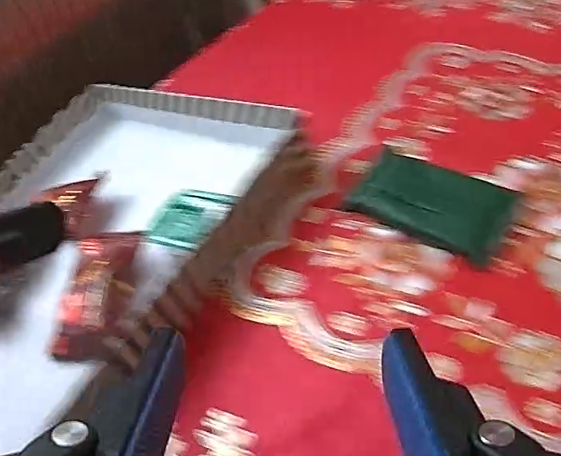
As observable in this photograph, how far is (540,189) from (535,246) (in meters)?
0.041

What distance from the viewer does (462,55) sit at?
35.4 centimetres

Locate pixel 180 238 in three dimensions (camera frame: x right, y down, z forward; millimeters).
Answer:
(-56, 6, 273)

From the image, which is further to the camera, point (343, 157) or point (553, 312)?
point (343, 157)

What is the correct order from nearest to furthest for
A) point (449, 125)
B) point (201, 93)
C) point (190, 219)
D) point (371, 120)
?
point (190, 219)
point (449, 125)
point (371, 120)
point (201, 93)

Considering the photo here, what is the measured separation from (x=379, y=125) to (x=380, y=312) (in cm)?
14.3

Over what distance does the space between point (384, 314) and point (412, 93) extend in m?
0.180

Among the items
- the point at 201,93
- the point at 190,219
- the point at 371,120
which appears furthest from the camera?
the point at 201,93

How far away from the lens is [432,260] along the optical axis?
0.240 meters

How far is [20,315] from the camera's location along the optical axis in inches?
11.30

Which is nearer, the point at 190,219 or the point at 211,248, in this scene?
the point at 211,248

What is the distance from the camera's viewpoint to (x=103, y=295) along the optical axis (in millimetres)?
253

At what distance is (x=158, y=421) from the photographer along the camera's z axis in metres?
0.095

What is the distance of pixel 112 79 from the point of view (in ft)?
2.092

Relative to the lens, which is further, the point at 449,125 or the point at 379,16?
the point at 379,16

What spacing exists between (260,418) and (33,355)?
0.486 ft

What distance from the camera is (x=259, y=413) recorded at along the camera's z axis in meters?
0.211

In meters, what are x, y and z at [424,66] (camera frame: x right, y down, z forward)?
(0.112, -0.124, 0.356)

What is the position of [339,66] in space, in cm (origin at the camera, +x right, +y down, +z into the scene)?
(4.8, -13.1, 38.6)

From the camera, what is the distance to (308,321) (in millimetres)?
237

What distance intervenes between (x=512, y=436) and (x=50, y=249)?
0.473 ft

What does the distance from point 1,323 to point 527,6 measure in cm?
50.5

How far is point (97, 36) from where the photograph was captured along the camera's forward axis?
0.596 meters
